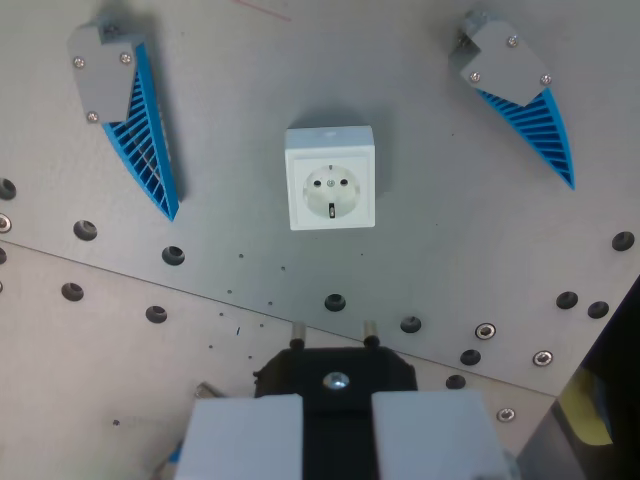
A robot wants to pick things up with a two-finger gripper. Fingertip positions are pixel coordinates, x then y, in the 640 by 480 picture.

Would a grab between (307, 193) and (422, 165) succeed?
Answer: No

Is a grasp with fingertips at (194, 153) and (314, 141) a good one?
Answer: No

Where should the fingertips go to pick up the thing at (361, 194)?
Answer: [[274, 178], [387, 171]]

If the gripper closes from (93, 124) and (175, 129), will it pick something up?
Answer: Yes

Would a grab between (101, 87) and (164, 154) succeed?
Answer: No

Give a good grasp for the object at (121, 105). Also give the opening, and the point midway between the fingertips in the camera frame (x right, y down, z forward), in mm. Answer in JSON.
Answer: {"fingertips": [[91, 125], [176, 118]], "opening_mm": 61, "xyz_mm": [-132, -86, 436]}

